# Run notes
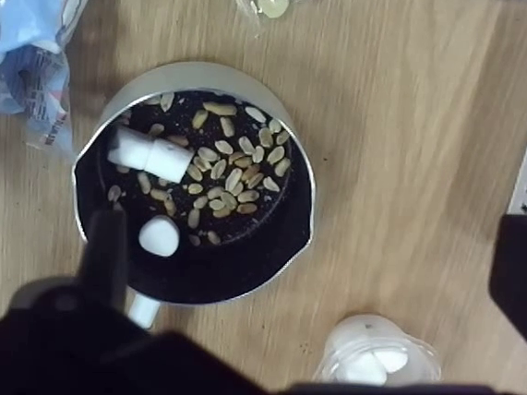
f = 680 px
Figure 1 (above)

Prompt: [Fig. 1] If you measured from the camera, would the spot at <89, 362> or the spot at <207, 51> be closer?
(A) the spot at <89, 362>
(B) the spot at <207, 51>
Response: (A)

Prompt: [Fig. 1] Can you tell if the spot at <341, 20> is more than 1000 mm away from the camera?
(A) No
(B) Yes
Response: (A)

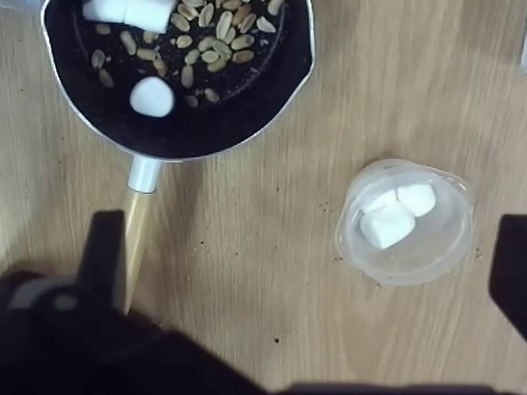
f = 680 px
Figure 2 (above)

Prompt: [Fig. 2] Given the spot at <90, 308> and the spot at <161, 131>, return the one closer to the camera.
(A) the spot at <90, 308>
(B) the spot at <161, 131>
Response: (A)

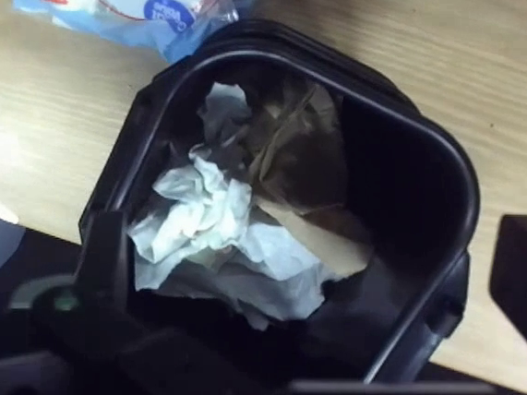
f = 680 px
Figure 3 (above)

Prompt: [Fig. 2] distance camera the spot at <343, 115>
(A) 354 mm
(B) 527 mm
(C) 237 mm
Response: (B)

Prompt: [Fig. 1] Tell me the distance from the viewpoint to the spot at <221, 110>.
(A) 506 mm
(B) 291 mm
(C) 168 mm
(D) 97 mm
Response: (A)

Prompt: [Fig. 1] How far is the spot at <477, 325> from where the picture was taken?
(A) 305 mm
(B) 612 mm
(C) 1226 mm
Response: (B)

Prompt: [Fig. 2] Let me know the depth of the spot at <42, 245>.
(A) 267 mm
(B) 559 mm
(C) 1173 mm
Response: (B)

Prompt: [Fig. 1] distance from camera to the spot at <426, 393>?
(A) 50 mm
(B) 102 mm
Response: (B)

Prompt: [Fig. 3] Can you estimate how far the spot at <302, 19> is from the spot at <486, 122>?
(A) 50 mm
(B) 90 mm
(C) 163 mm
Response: (C)

